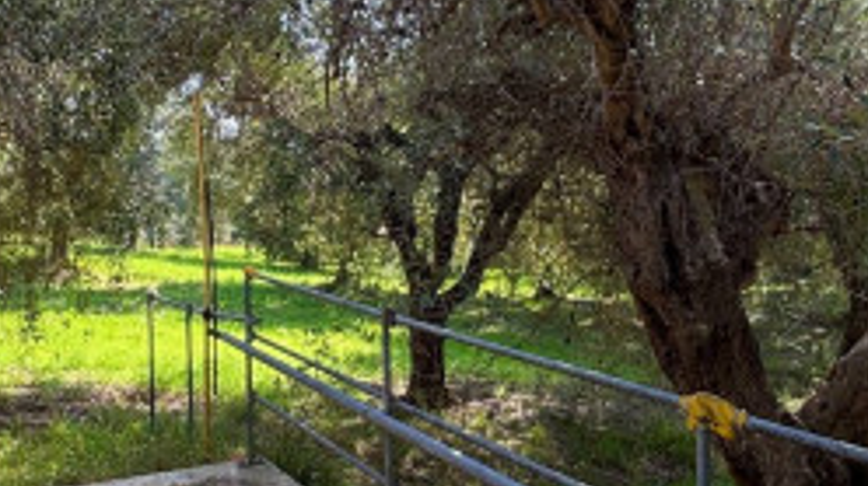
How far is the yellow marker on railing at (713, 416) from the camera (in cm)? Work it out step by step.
Edges: (679, 402), (746, 423)
Actual size ≈ 15.2 cm
Size in pixels = √((746 − 679)² + (423 − 402)²) = 70 px
Focal length ≈ 990 px
Distance from the camera = focal length × actual size / size in pixels = 990 × 15.2 / 70 = 215.0 cm
